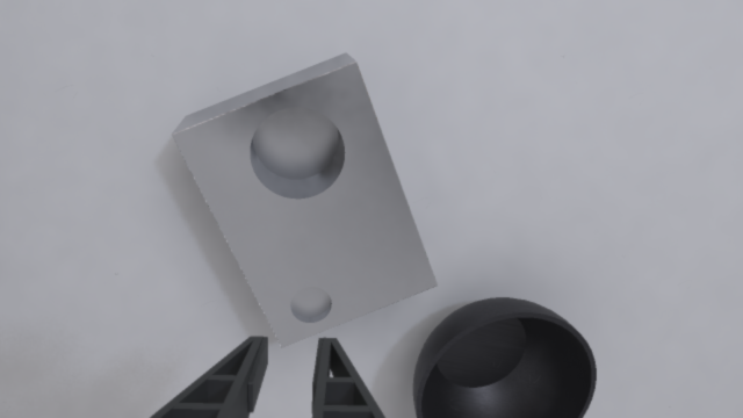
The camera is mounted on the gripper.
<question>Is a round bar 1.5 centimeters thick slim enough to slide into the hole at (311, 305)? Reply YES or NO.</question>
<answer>YES</answer>
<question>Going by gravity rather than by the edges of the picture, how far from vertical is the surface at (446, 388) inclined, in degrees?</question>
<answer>42</answer>
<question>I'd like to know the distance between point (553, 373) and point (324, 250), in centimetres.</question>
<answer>20.3</answer>
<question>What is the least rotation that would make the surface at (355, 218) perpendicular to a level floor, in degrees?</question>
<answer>90</answer>
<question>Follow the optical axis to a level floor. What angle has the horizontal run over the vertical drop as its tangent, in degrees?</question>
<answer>22</answer>
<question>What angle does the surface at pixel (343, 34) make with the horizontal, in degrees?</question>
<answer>0</answer>
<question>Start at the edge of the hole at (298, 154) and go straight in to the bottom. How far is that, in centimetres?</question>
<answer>3.6</answer>
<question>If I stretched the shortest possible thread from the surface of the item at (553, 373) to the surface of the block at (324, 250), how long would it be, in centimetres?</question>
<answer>3.1</answer>
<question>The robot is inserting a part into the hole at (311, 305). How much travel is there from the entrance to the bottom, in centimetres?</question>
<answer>0.6</answer>
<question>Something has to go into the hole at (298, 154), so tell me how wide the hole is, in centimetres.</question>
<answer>5.0</answer>
